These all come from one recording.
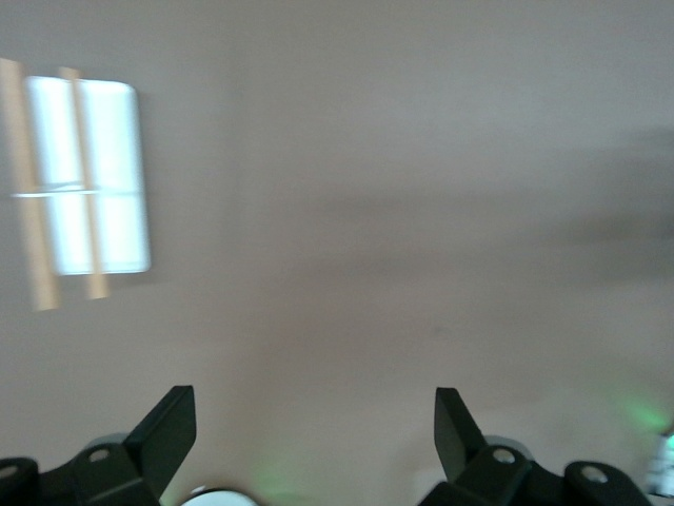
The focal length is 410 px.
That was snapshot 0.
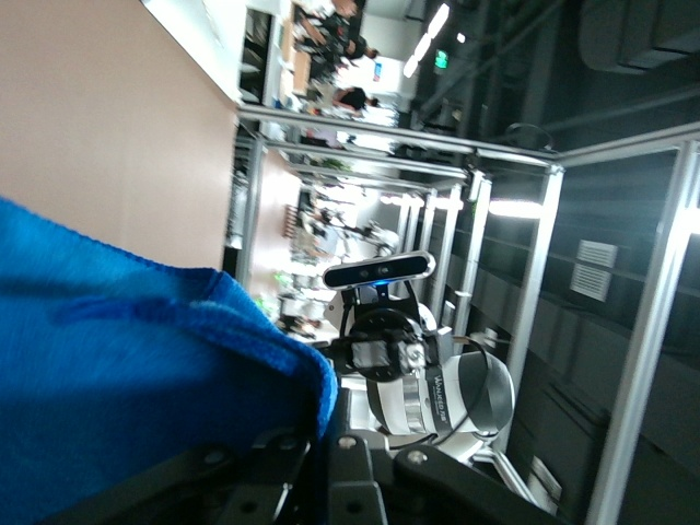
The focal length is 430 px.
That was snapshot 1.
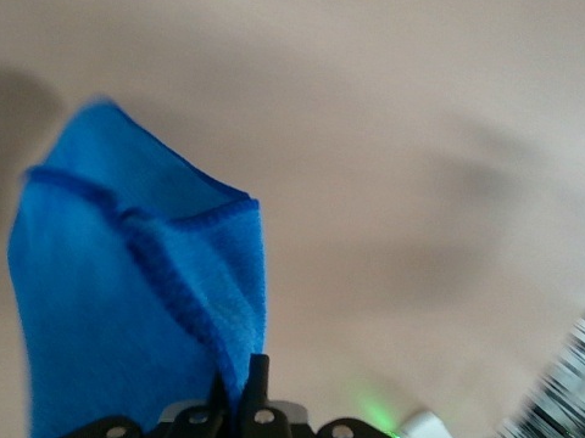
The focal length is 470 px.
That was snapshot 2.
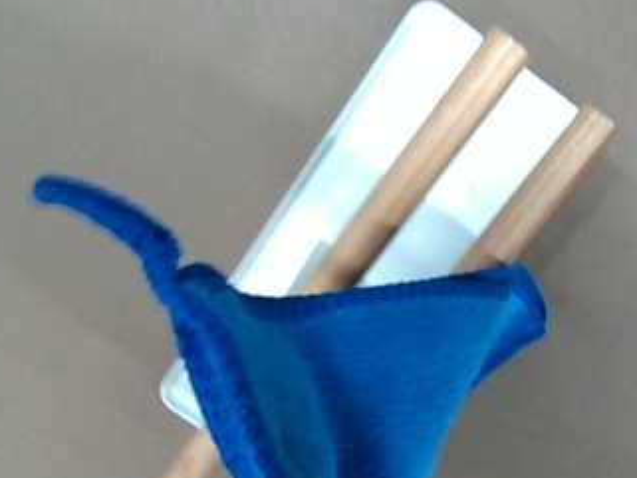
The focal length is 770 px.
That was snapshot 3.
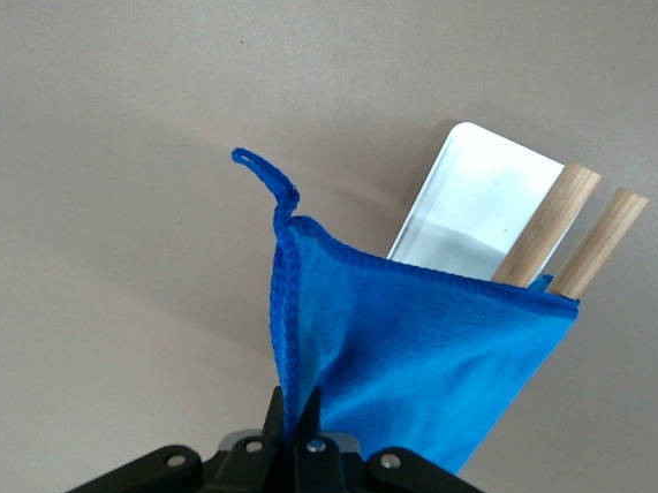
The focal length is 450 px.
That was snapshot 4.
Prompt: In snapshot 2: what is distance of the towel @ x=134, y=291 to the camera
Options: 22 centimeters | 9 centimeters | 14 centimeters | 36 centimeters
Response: 22 centimeters

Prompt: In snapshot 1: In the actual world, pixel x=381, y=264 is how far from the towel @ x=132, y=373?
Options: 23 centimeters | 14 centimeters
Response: 23 centimeters

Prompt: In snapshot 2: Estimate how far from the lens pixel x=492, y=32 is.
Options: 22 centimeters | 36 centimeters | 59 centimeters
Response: 59 centimeters

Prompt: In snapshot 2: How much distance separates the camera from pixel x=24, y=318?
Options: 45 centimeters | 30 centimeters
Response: 30 centimeters

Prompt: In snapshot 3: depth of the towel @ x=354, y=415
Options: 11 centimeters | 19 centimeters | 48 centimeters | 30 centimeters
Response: 19 centimeters

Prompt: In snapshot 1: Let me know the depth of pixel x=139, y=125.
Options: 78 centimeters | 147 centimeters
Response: 78 centimeters

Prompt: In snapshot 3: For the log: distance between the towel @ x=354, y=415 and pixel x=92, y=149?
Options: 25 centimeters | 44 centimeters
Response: 25 centimeters

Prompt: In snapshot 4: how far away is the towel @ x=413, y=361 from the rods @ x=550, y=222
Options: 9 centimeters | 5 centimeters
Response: 9 centimeters

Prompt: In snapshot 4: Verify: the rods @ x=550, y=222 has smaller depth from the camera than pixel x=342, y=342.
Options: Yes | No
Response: No

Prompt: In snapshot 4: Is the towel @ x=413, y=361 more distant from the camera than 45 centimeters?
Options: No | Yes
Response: No

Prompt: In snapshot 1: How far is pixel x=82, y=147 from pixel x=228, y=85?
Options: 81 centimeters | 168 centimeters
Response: 81 centimeters

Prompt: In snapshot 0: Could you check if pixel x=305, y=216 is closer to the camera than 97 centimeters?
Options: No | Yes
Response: Yes

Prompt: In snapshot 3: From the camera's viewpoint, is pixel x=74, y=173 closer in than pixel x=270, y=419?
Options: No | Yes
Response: No

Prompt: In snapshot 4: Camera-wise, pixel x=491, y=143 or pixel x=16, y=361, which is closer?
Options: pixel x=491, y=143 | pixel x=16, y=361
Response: pixel x=491, y=143

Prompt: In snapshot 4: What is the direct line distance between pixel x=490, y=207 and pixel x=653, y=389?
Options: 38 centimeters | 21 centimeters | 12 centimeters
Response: 21 centimeters

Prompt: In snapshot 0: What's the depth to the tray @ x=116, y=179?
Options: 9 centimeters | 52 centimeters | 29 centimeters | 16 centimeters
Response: 52 centimeters

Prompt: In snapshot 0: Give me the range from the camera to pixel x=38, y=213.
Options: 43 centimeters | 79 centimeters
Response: 43 centimeters

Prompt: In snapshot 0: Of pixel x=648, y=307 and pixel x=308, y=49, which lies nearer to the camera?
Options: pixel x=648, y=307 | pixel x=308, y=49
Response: pixel x=308, y=49

